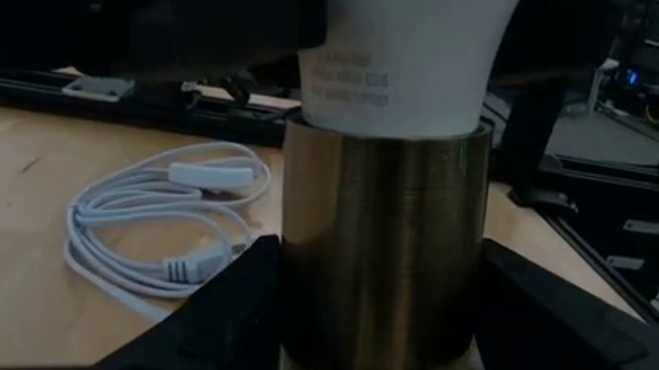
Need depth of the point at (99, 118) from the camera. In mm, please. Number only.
457
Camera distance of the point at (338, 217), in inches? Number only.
3.1
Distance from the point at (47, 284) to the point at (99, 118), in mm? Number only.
243
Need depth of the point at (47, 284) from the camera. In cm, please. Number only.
25.1
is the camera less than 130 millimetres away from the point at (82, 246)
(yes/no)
no
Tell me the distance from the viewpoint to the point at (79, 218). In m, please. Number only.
0.303
